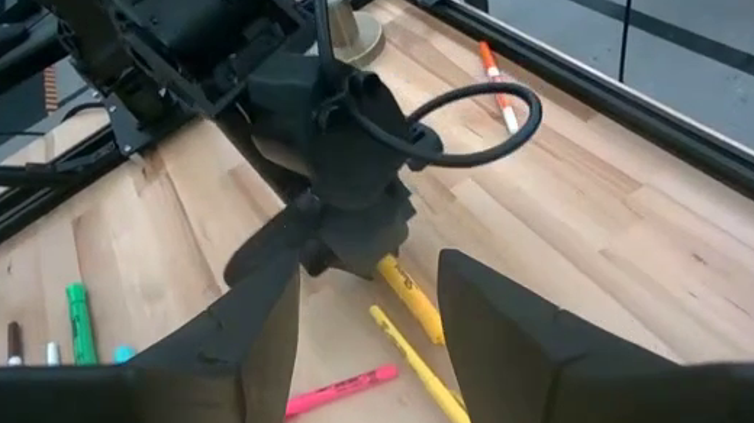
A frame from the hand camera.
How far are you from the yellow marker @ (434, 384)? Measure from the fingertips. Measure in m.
0.265 m.
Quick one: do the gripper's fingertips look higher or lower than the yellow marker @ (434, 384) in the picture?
Higher.
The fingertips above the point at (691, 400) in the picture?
Yes.
